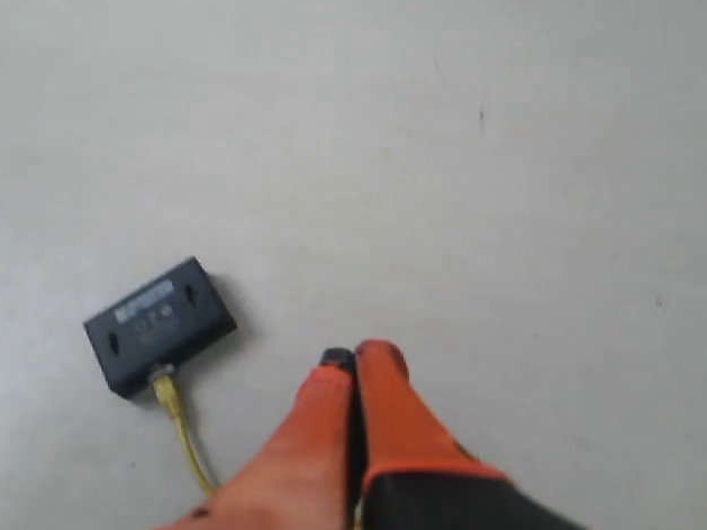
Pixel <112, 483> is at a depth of 33.8 cm.
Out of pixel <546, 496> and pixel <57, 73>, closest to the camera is pixel <546, 496>.
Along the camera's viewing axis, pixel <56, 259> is 41.5 cm out.
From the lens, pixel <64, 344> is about 38.3 cm away.
